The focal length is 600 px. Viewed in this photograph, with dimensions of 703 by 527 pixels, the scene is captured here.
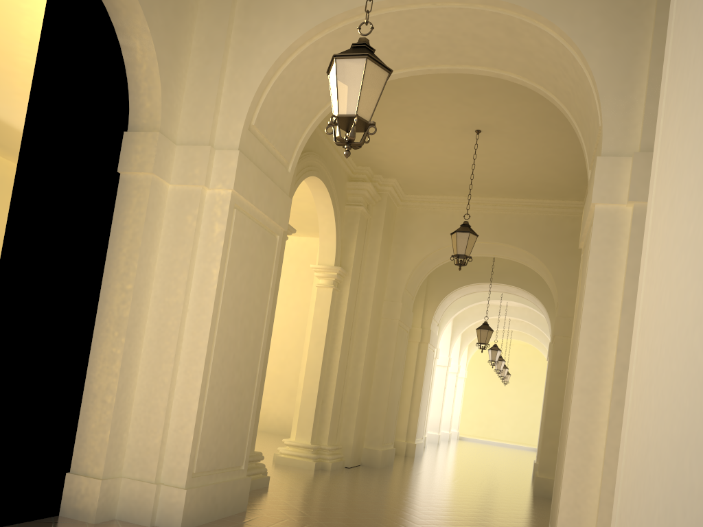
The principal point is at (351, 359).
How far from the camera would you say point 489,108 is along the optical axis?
389 inches

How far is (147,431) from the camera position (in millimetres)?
6244

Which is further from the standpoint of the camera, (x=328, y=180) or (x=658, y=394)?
(x=328, y=180)

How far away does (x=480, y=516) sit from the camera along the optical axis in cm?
953

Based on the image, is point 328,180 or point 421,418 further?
point 421,418

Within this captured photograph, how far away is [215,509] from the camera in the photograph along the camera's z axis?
673cm

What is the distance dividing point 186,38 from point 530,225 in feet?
30.9

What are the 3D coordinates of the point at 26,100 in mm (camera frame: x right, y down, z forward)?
(-6717, -5351, 12423)

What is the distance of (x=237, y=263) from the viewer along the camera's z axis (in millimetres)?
6662

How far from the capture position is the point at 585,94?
5.86 m

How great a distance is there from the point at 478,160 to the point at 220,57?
6842 millimetres

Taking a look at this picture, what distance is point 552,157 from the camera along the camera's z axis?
37.3 ft

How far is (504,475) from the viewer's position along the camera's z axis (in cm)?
1698

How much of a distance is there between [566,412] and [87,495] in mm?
4751

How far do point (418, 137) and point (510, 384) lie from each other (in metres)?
30.1

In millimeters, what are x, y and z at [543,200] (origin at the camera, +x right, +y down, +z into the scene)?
(4334, -3601, 13580)

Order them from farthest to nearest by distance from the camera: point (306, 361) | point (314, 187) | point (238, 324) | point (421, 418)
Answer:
point (421, 418) > point (306, 361) > point (314, 187) > point (238, 324)

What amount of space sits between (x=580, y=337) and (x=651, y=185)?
314 cm

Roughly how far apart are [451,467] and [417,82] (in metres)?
10.7

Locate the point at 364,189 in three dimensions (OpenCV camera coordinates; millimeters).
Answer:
(275, -3693, 13031)

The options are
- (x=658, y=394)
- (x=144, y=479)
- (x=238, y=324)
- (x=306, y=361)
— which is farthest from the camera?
(x=306, y=361)

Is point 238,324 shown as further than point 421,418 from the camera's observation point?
No

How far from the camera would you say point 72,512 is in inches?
236
